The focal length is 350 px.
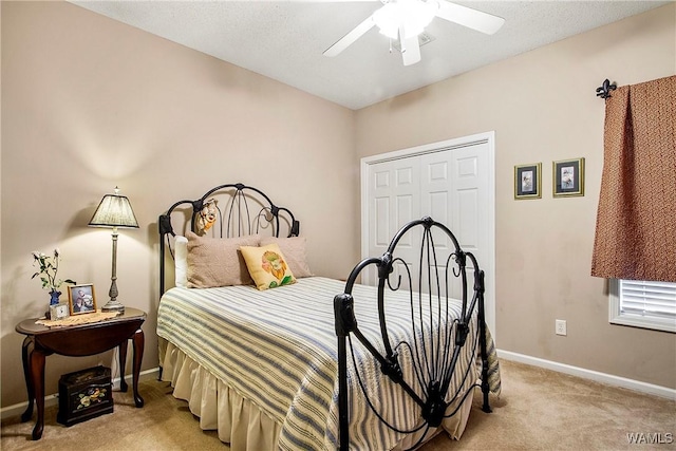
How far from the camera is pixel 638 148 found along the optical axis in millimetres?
2361

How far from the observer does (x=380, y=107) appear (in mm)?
4086

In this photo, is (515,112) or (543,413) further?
(515,112)

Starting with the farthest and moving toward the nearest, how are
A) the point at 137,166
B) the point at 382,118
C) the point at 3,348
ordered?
the point at 382,118 > the point at 137,166 > the point at 3,348

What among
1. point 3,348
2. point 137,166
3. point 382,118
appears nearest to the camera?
point 3,348

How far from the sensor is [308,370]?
1.35 meters

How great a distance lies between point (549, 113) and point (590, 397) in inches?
83.2

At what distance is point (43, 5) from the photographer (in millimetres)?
2244

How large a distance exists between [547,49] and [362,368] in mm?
2977

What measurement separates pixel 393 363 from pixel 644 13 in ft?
9.72

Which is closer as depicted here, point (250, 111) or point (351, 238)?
point (250, 111)

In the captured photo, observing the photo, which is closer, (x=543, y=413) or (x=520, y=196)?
(x=543, y=413)

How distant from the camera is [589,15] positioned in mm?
2473

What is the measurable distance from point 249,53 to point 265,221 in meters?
1.50

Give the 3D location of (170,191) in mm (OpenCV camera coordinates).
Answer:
(-1333, -269, 2789)

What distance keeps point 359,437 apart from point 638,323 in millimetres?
2313

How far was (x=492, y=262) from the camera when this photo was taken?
3.17 meters

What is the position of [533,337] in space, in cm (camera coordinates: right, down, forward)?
(164, 94, 293)

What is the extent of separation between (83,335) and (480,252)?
307cm

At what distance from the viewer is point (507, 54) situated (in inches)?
119

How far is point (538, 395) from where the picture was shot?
2350 mm

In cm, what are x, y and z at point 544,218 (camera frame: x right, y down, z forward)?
(170, -6, 288)

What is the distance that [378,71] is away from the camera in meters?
3.33
